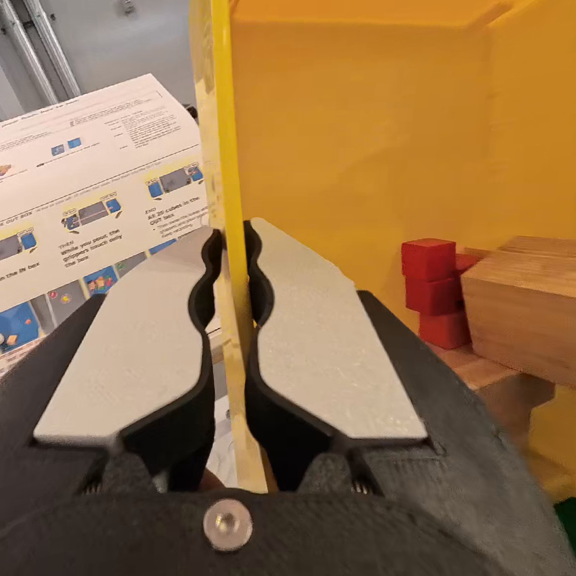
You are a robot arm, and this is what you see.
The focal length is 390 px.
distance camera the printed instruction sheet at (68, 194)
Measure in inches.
14.2 in

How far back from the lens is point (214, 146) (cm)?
11.3 cm

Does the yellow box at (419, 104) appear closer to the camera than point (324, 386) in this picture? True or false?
false

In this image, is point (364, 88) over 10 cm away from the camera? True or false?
true

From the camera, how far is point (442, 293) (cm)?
22.9 cm

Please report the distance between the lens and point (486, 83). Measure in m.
0.242 m

